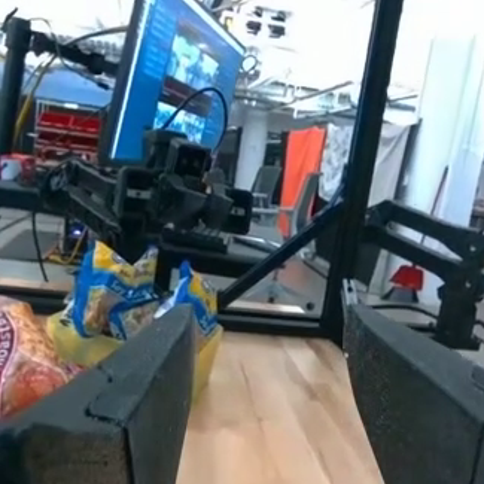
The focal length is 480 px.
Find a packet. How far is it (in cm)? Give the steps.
Position in the image: (115, 301)
Edges: (74, 287), (157, 296)
Apparent size = √((157 − 74)² + (296 − 287)²) = 83 px
True size ≈ 9.5 cm
Distance from the camera = focal length × true size ÷ apparent size = 480 × 9.5 ÷ 83 = 54.9 cm
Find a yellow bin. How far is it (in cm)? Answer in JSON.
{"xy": [82, 352], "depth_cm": 53.6}
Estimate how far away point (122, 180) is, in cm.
57.9
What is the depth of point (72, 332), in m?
0.538
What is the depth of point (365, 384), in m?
0.093
